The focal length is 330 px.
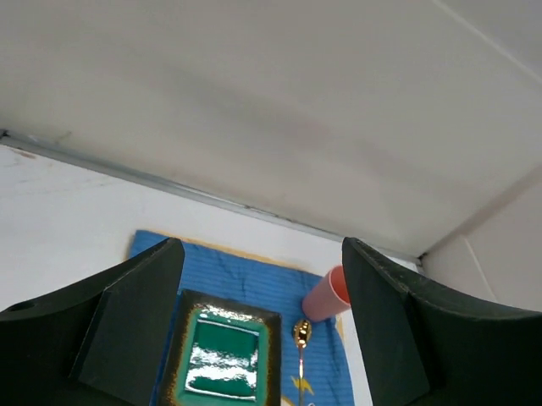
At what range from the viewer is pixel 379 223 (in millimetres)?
936

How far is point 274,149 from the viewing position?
2.368 feet

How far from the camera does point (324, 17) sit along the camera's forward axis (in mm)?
530

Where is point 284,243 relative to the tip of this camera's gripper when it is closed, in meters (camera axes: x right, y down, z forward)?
(0.034, 0.071, 0.671)

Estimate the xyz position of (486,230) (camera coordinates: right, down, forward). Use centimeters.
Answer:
(59.2, 6.3, 91.2)

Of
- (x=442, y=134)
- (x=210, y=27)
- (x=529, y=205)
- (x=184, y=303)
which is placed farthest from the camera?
(x=529, y=205)

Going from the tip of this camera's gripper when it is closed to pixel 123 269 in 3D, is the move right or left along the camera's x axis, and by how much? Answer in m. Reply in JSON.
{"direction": "left", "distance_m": 0.041}

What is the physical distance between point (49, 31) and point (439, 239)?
106.6 cm

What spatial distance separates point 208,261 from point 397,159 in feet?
1.576

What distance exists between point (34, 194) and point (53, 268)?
0.522 ft

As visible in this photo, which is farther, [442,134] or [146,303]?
[442,134]

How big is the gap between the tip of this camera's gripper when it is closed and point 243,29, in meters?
0.496

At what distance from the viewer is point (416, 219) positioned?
928 millimetres

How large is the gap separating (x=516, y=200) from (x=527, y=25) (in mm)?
459

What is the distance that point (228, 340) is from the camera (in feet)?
1.951

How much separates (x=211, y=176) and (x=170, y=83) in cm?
23.5

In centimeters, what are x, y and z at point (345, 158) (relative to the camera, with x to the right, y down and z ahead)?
(16.5, -11.2, 75.2)

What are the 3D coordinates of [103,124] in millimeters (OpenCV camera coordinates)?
(-339, -166, 657)

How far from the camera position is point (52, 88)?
597 mm

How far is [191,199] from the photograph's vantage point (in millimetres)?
770

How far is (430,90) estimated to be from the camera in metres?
0.635

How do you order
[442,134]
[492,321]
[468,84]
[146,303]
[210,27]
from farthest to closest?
[442,134] > [468,84] > [210,27] > [146,303] > [492,321]

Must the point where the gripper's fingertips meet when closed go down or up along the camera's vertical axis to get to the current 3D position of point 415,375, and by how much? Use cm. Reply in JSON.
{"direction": "down", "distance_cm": 2.1}

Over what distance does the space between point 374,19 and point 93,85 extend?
50.3 cm

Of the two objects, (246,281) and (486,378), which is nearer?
(486,378)

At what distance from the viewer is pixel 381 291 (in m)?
0.096

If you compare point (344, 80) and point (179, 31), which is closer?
point (179, 31)
